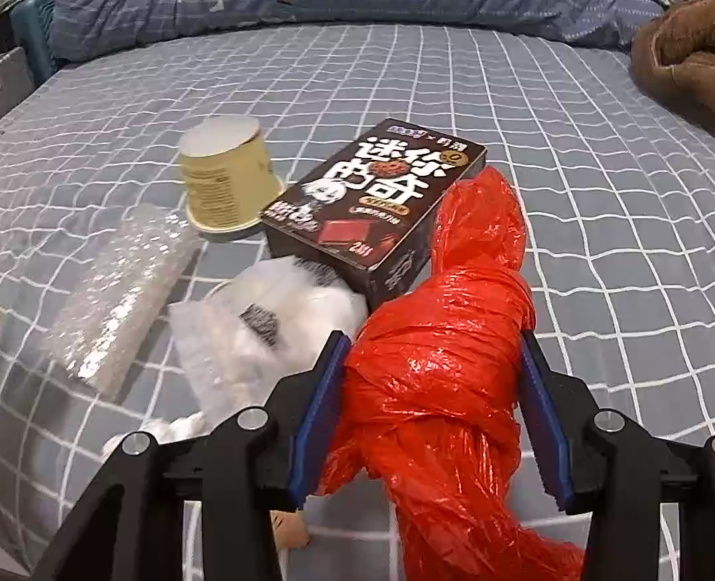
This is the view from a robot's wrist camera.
How far off is the surface at (448, 130) from whoever took this picture? Answer in cm. A rough figure will do.
40 cm
depth of the surface at (606, 268)
Answer in cm. A rough figure will do.
26 cm
I need to know: is the surface at (430, 94) nearer the camera than the surface at (187, 65) is? Reply YES or NO.
YES
From the camera, how far is the surface at (666, 109)? Answer in cm. A rough figure will do.
44 cm
I'd like the distance from the camera to the surface at (462, 486). Answer in cm. A rough figure will do.
8 cm
The surface at (666, 109) is how far from the surface at (430, 94)? Answer in cm. A rough figure will do.
37 cm
Could you work out the distance between the surface at (187, 65) and the surface at (462, 486)? Answer in cm. A rough figure will do.
79 cm
